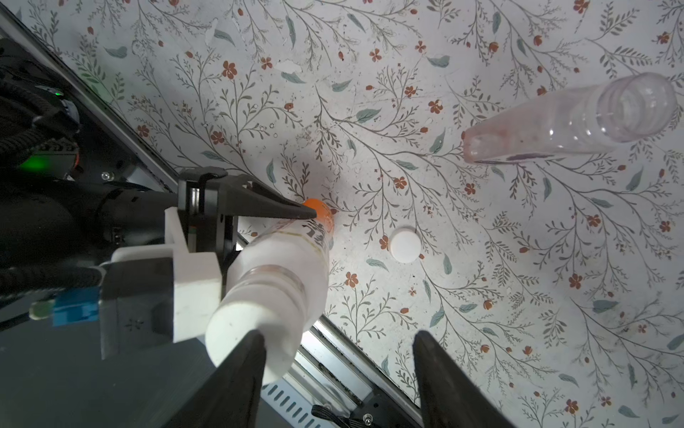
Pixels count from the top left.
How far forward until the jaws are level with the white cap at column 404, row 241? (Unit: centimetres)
18.6 cm in the pointing direction.
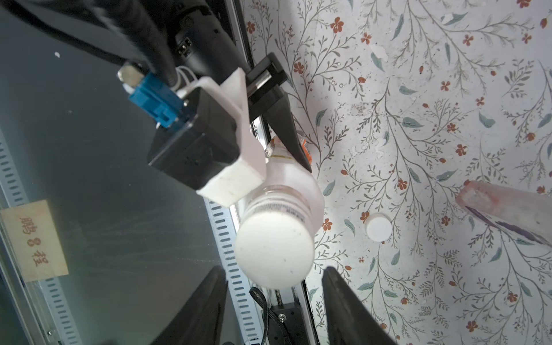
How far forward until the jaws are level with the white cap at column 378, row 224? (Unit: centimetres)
17.5 cm in the pointing direction.
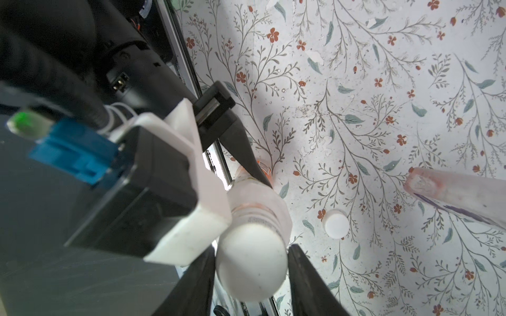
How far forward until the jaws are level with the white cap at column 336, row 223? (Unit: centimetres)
14.4 cm in the pointing direction.
